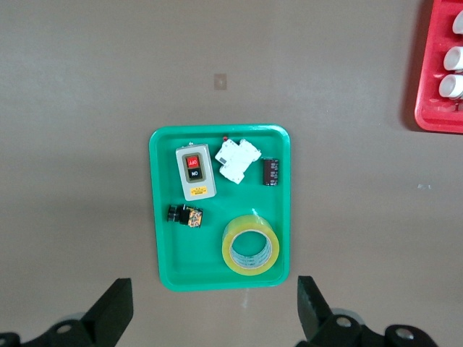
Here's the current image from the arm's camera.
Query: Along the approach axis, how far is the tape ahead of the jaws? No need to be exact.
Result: 381 mm
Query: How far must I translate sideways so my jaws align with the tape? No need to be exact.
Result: 39 mm right
